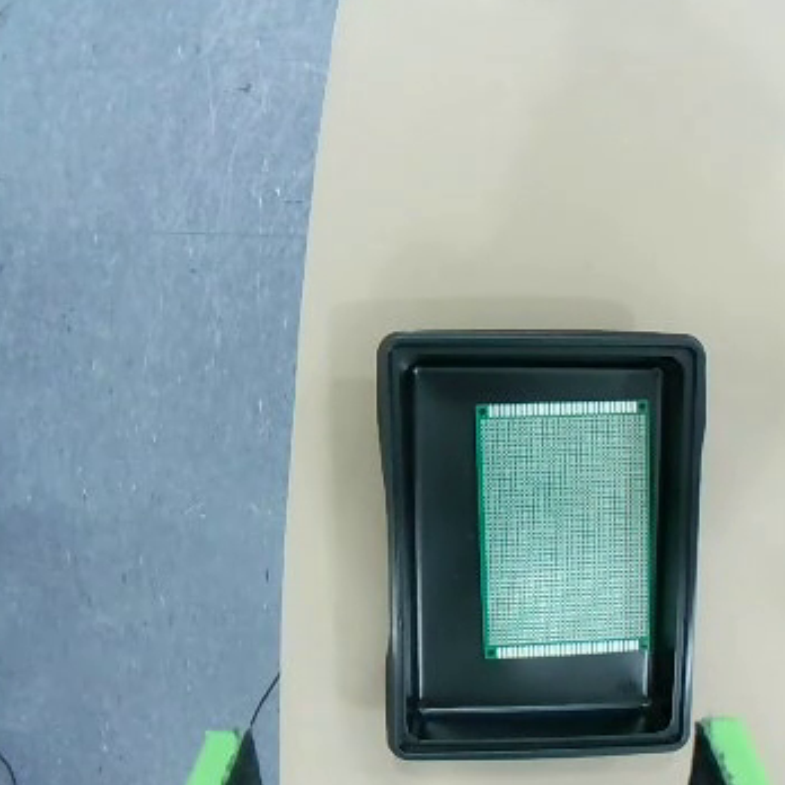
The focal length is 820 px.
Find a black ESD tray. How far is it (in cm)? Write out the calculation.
Position in the image: (459, 702)
Edge pixels: (541, 332), (541, 754)
Size in the image = 754 − 332 = 422 px
Physical size ≈ 18.7 cm
Depth = focal length × physical size ÷ size in the image = 820 × 18.7 ÷ 422 = 36.3 cm
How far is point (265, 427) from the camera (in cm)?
122.3
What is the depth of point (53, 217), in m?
1.163
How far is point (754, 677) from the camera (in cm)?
39.0
